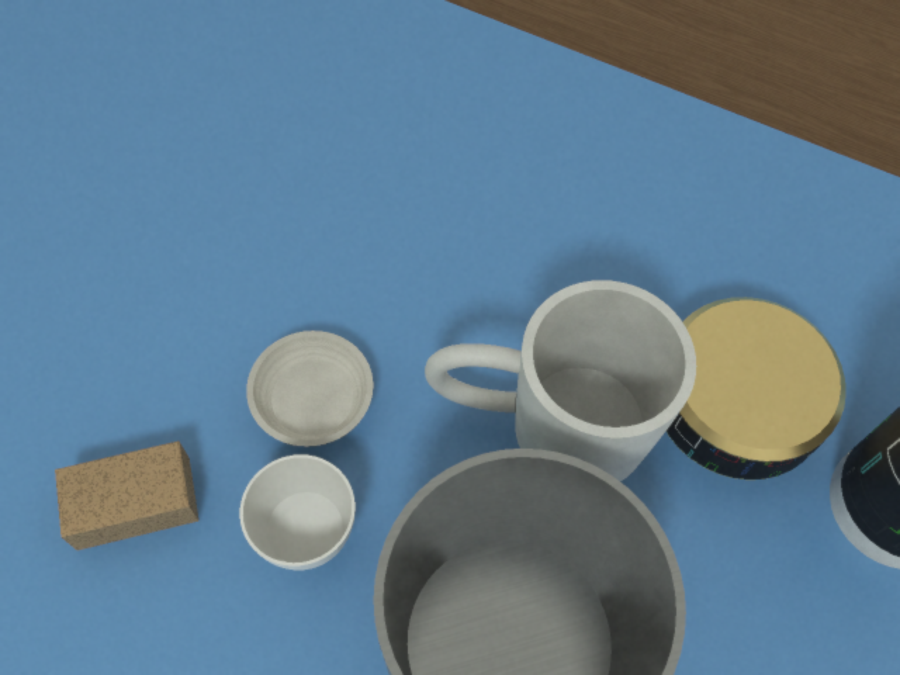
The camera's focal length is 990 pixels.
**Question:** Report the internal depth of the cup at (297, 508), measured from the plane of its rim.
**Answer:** Around 30 millimeters.

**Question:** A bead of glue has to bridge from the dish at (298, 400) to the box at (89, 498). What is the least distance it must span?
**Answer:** Around 35 millimeters.

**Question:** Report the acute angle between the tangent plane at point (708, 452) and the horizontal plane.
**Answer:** Around 90 degrees.

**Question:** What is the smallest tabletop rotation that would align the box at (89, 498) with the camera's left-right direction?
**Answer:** Around 15 degrees.

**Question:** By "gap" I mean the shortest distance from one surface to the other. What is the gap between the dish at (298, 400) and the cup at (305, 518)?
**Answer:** Around 16 millimeters.

